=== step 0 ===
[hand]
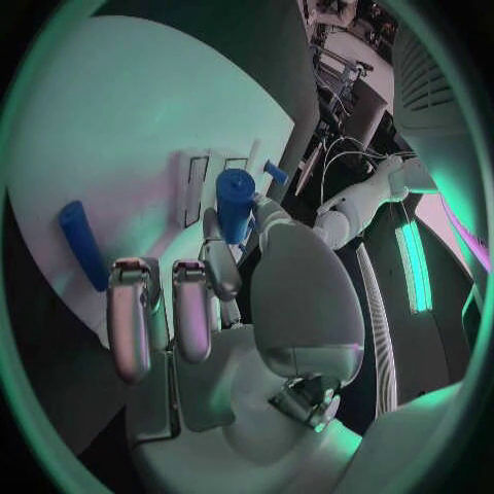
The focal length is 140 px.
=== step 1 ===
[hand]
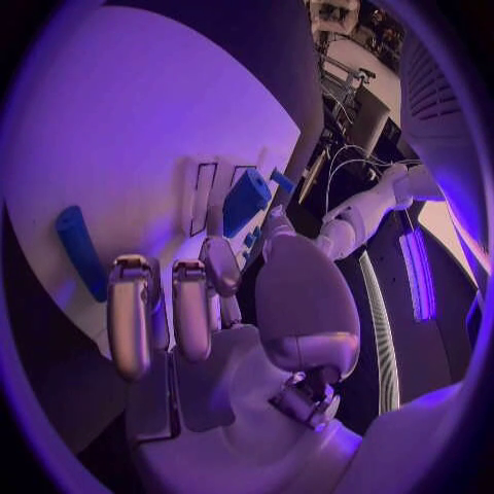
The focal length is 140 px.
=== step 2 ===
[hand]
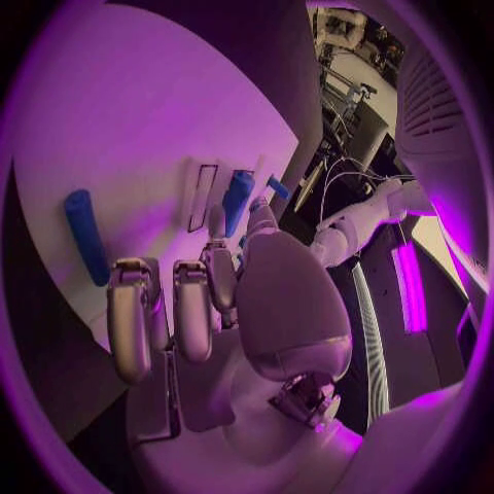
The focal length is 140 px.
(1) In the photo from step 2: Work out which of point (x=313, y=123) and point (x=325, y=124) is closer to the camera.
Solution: Between point (x=313, y=123) and point (x=325, y=124), the one that comes first in depth is point (x=313, y=123).
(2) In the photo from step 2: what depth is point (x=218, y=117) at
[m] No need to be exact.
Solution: The distance from the camera to point (x=218, y=117) comes out to 0.09 m.
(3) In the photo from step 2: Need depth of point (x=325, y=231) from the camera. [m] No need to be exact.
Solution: Point (x=325, y=231) lies at roughly 0.36 m from the camera.
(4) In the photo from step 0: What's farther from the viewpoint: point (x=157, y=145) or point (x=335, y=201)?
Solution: When point (x=157, y=145) and point (x=335, y=201) are compared by camera distance, the farther is point (x=335, y=201).
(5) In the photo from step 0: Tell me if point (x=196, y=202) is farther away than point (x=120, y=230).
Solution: yes
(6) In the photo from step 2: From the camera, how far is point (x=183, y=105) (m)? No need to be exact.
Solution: Point (x=183, y=105) has a depth from the camera of 0.07 m.
